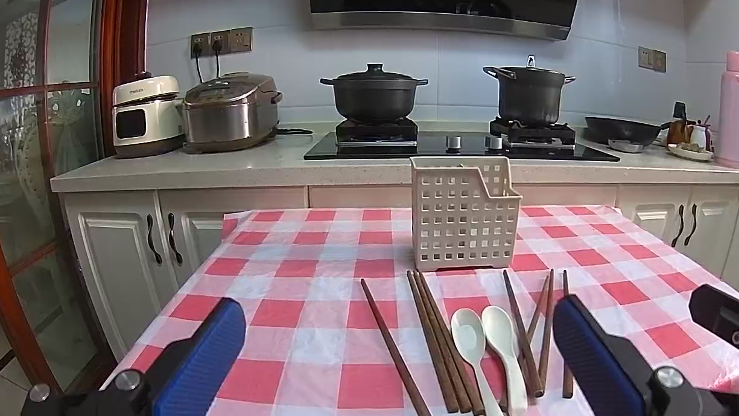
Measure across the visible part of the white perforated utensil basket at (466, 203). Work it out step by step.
True span ~ 14.7 cm
Edge pixels: (412, 214), (518, 211)
Apparent span = sqrt((518 - 412)**2 + (214 - 211)**2) = 106 px
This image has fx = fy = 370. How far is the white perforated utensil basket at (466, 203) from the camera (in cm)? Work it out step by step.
Distance from the camera = focal length * true span / apparent span = 370 * 14.7 / 106 = 51.3 cm
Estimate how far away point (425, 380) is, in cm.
31.1
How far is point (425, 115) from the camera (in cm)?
133.1
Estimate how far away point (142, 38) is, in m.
1.137
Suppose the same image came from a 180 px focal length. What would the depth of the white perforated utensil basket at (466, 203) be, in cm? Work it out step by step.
Distance from the camera = focal length * true span / apparent span = 180 * 14.7 / 106 = 25.0 cm
